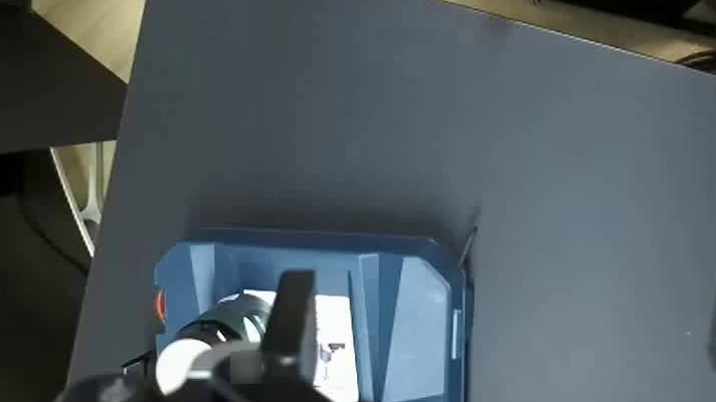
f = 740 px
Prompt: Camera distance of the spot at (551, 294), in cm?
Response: The z-distance from the camera to the spot at (551, 294) is 66.0cm.

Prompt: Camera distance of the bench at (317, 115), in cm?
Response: The z-distance from the camera to the bench at (317, 115) is 69.7cm.

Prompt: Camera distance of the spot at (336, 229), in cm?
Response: The z-distance from the camera to the spot at (336, 229) is 70.5cm.

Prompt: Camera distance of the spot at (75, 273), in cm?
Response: The z-distance from the camera to the spot at (75, 273) is 161.1cm.

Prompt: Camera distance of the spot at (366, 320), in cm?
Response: The z-distance from the camera to the spot at (366, 320) is 61.1cm.

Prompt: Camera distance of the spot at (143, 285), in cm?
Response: The z-distance from the camera to the spot at (143, 285) is 76.7cm.

